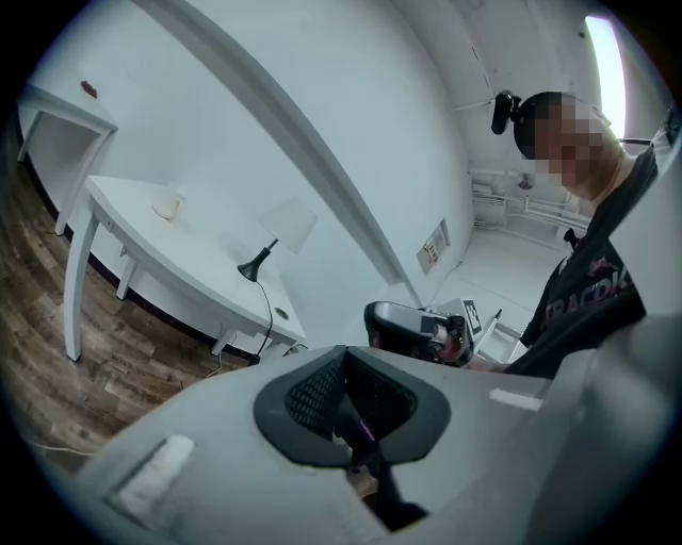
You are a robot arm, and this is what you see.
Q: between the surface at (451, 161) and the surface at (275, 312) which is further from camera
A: the surface at (451, 161)
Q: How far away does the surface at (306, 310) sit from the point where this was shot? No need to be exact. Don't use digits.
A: one hundred nineteen centimetres
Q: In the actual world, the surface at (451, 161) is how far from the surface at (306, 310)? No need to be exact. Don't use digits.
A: one hundred ninety-six centimetres
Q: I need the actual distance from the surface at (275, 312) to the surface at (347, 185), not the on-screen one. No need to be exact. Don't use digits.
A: eighty-one centimetres
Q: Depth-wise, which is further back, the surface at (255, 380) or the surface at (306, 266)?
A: the surface at (306, 266)
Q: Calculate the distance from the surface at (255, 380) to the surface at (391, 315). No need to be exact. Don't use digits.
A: fourteen centimetres
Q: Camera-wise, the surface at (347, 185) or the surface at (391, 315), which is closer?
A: the surface at (391, 315)
